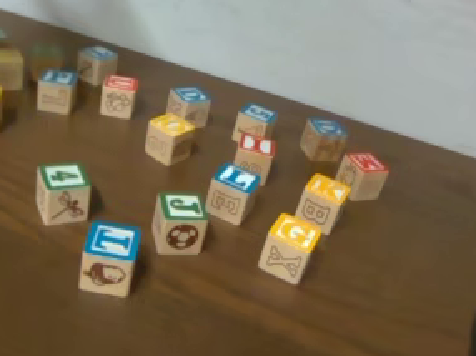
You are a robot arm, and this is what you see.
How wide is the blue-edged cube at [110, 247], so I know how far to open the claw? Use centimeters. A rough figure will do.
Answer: 3 cm.
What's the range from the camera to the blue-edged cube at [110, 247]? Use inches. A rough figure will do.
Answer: 12 in.
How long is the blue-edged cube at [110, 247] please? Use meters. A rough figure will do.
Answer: 0.04 m.
